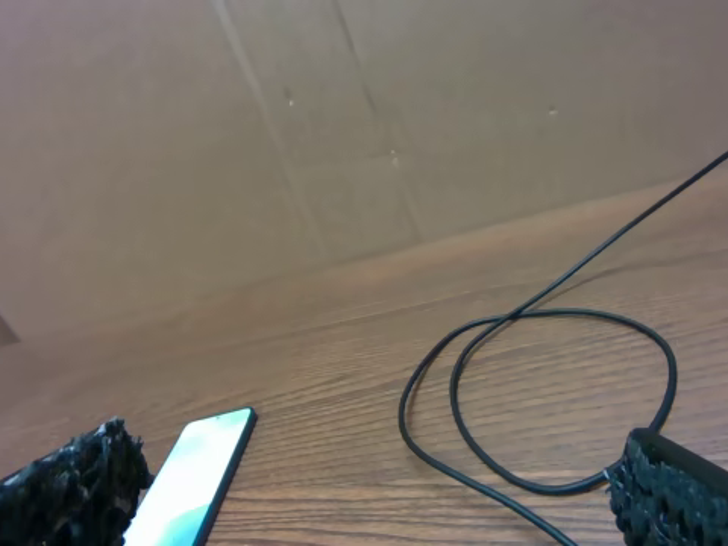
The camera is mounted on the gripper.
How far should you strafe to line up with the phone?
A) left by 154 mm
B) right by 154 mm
A
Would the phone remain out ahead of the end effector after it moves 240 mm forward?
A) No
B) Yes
A
